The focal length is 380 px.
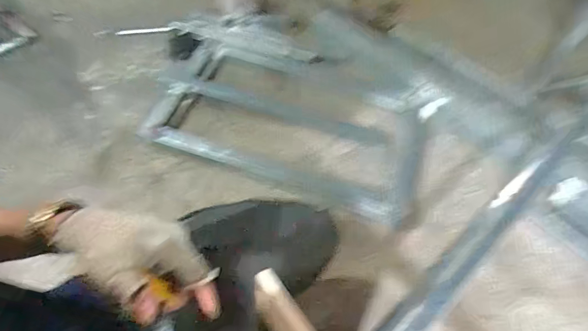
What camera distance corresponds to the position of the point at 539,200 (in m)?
0.901

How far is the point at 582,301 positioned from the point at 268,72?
3.086 ft

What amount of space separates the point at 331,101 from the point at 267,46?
0.919 ft

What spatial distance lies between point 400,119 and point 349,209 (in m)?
0.328

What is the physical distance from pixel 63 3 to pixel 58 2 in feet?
0.045

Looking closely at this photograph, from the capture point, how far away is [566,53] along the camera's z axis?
103.7 centimetres

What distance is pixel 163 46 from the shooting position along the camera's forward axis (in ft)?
3.802

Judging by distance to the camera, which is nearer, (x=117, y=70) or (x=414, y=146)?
(x=414, y=146)

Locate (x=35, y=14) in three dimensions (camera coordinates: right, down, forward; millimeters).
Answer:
(-838, -490, 1244)

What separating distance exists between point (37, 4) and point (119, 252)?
1.298 metres

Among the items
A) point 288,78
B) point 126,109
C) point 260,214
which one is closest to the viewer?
point 260,214

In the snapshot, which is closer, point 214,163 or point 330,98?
point 214,163

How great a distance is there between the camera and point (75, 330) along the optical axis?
0.385 metres

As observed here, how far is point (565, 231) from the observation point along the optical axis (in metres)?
0.877

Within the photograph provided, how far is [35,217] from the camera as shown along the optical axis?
367 millimetres

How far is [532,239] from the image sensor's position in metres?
0.873

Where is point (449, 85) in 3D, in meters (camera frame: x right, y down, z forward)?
(0.418, -0.215, 1.029)

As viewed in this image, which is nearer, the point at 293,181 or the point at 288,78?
the point at 293,181

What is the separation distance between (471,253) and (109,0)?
1.308m

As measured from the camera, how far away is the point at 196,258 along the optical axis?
1.175ft

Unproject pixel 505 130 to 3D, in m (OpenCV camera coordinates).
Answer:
(0.532, -0.089, 0.964)

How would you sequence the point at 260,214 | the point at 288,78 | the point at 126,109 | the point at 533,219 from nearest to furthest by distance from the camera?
the point at 260,214, the point at 533,219, the point at 126,109, the point at 288,78

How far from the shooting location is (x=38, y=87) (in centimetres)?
102.8
